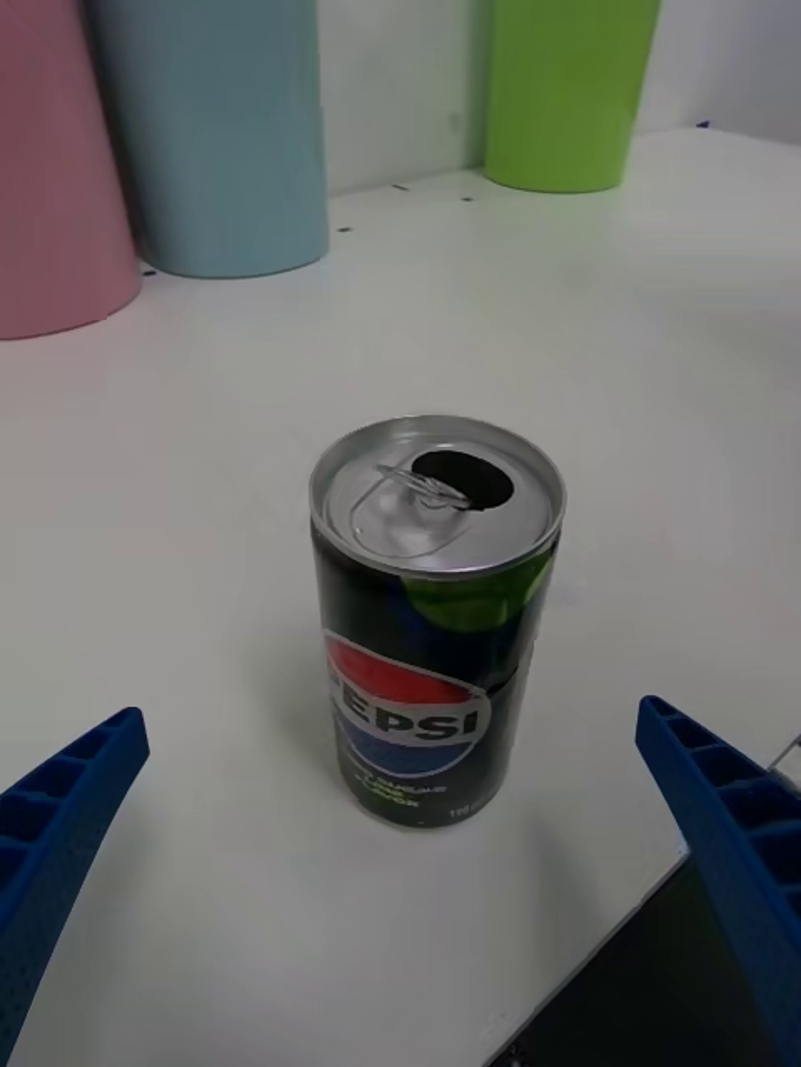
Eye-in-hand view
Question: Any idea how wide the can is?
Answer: 4.8 centimetres

